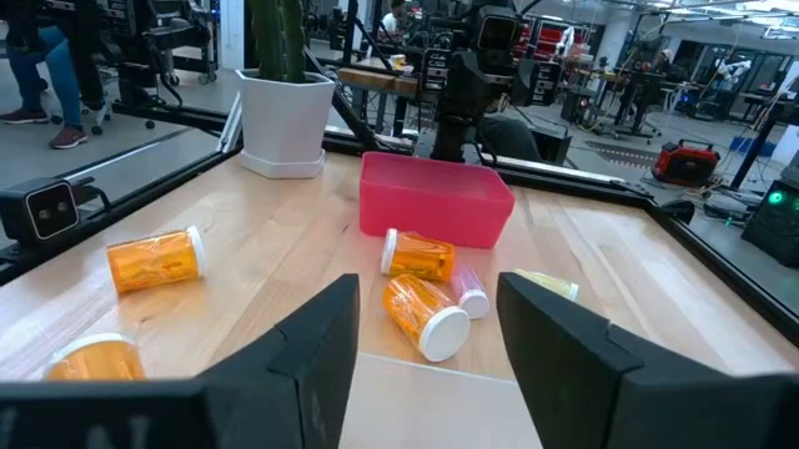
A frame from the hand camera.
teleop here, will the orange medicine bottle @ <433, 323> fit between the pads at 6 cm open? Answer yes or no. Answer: Yes
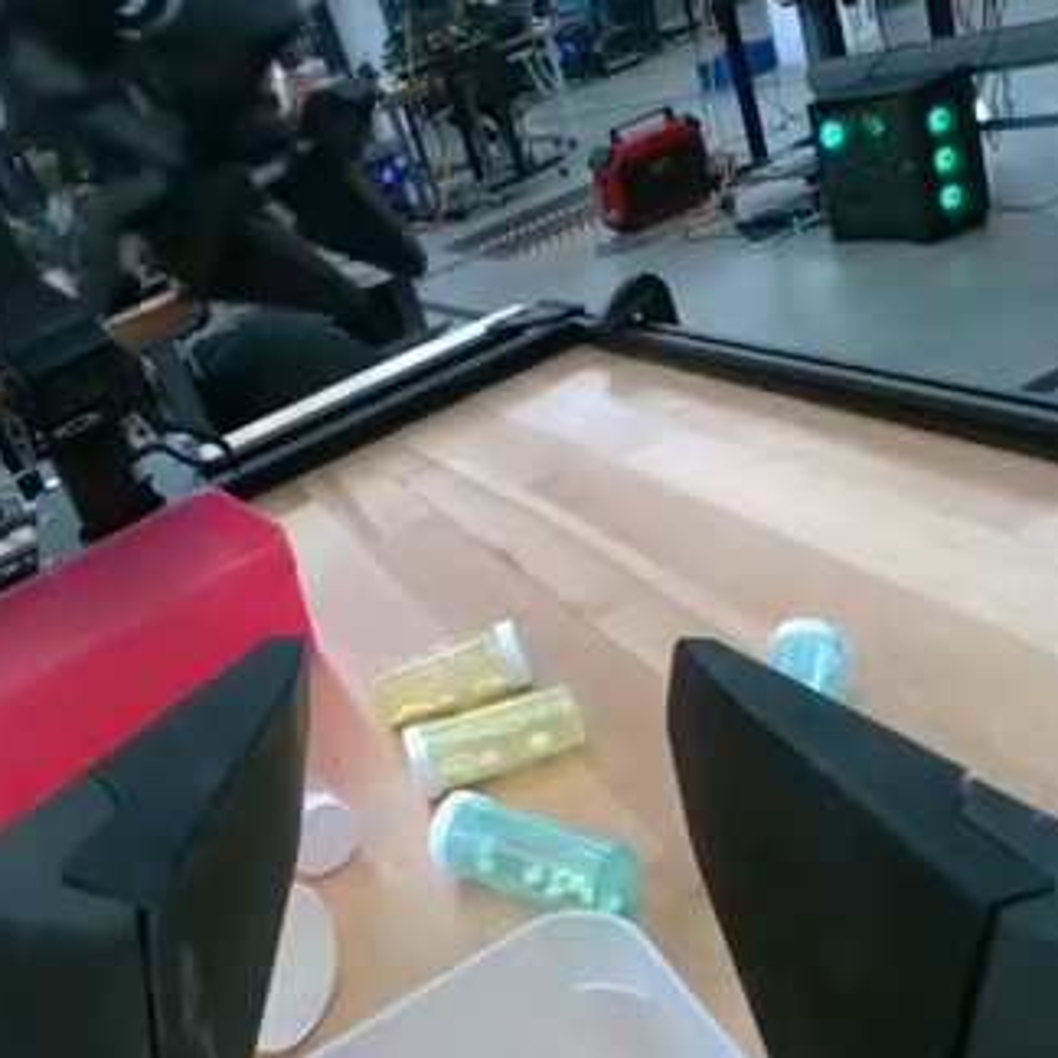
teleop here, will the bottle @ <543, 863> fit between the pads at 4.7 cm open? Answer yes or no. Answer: Yes
